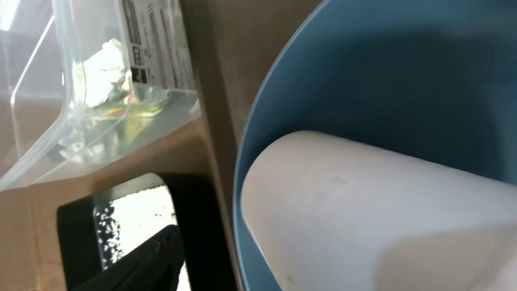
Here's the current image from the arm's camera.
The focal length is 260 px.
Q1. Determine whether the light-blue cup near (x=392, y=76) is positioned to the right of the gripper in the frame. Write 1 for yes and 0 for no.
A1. 1

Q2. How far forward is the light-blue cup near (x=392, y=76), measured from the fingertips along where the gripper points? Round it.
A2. 0.05 m.

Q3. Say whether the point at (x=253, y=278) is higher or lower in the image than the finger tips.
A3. Lower.

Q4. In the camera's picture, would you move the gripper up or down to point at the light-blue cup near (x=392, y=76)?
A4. Up.

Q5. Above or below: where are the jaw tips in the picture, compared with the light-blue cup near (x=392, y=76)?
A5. Below.

